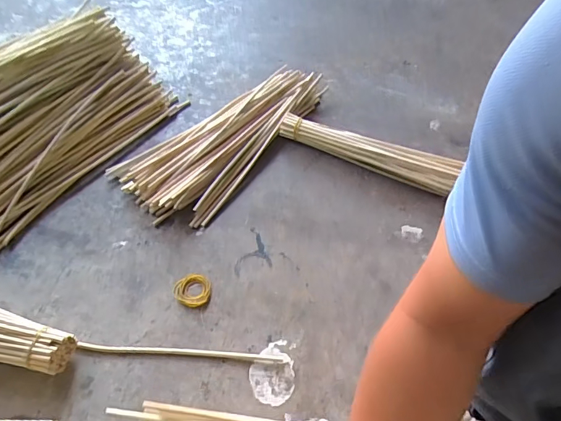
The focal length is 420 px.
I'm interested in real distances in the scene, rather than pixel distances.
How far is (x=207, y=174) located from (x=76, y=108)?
282 mm

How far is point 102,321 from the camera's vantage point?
59.7cm

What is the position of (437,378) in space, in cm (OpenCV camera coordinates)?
(12.7, 13.5, 34.2)

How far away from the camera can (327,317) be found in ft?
2.094

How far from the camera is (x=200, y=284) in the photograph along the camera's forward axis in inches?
25.44

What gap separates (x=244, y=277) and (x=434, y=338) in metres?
0.371

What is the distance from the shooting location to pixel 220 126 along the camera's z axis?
818 mm

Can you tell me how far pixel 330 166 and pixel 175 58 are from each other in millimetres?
485

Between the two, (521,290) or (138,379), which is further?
(138,379)

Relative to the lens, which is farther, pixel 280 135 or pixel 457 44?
pixel 457 44

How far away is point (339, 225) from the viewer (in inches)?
29.05

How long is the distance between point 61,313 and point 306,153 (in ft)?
1.680

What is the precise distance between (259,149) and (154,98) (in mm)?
251

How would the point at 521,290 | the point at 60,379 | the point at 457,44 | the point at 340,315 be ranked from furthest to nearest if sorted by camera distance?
the point at 457,44
the point at 340,315
the point at 60,379
the point at 521,290

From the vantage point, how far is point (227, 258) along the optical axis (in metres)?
0.680

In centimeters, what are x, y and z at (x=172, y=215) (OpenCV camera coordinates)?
(-18.7, 0.8, 71.7)

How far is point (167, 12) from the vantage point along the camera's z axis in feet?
3.603

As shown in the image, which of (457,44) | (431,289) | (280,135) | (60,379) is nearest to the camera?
(431,289)

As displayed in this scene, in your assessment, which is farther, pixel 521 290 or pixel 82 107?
pixel 82 107

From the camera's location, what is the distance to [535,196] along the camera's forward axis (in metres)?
0.231

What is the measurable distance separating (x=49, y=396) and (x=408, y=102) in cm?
88.8

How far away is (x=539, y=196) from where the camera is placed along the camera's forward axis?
230mm

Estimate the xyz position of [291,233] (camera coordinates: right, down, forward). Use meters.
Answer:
(0.020, 0.040, 0.722)
